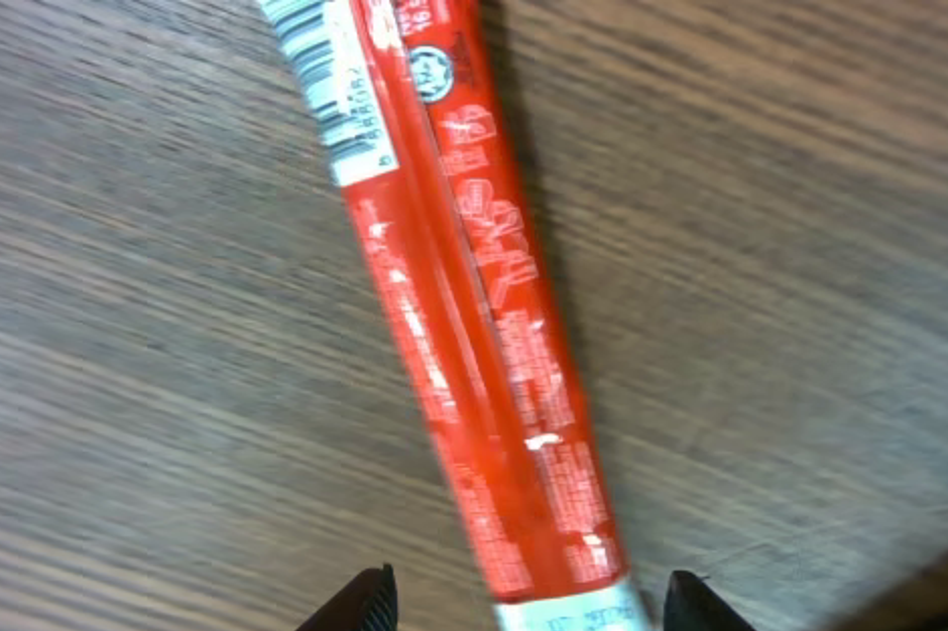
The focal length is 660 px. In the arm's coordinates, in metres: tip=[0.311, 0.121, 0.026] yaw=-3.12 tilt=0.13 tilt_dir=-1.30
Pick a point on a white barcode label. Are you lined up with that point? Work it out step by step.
White barcode label: at (343, 107)
Going straight down, the gripper lands at: (533, 504)
Gap right in the picture ≈ -0.031 m
Gap up in the picture ≈ 0.069 m
Picture right, in the arm's axes = (cos(yaw), sin(yaw)) = (cos(-3.12), sin(-3.12)) = (-1.000, -0.022)
Picture up, in the arm's axes = (-sin(yaw), cos(yaw)) = (0.022, -1.000)
Move = gap right × picture right + gap up × picture up = -0.031 × (-1.000, -0.022) + 0.069 × (0.022, -1.000) = (0.033, -0.068) m
Target = tip + move = (0.311, 0.121) + (0.033, -0.068) = (0.344, 0.053) m
Length of the move = √(0.033² + (-0.068)²) = 0.076 m
Lined up (within 0.02 m)? 0.076 ≥ 0.02, so no
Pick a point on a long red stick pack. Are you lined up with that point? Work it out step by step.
Long red stick pack: at (388, 59)
Going straight down, the gripper lands at: (533, 504)
Gap right in the picture ≈ -0.022 m
Gap up in the picture ≈ 0.076 m
Picture right, in the arm's axes = (cos(yaw), sin(yaw)) = (cos(-3.12), sin(-3.12)) = (-1.000, -0.022)
Picture up, in the arm's axes = (-sin(yaw), cos(yaw)) = (0.022, -1.000)
Move = gap right × picture right + gap up × picture up = -0.022 × (-1.000, -0.022) + 0.076 × (0.022, -1.000) = (0.024, -0.076) m
Target = tip + move = (0.311, 0.121) + (0.024, -0.076) = (0.335, 0.045) m
Length of the move = √(0.024² + (-0.076)²) = 0.080 m
Lined up (within 0.02 m)? 0.080 ≥ 0.02, so no
